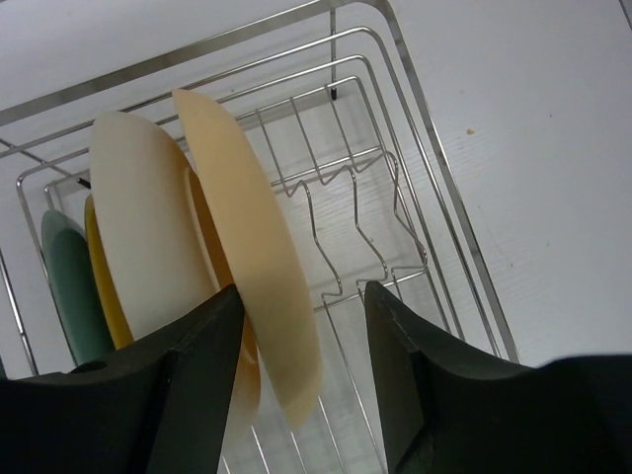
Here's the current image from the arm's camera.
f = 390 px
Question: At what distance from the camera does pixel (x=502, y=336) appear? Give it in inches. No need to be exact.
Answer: 13 inches

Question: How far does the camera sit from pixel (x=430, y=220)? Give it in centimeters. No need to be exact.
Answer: 34 centimeters

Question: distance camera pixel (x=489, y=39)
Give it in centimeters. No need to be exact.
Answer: 35 centimeters

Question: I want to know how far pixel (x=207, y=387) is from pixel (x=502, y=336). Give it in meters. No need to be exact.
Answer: 0.31 meters

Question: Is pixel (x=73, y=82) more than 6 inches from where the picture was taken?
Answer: yes

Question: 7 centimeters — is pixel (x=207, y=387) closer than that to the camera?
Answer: no

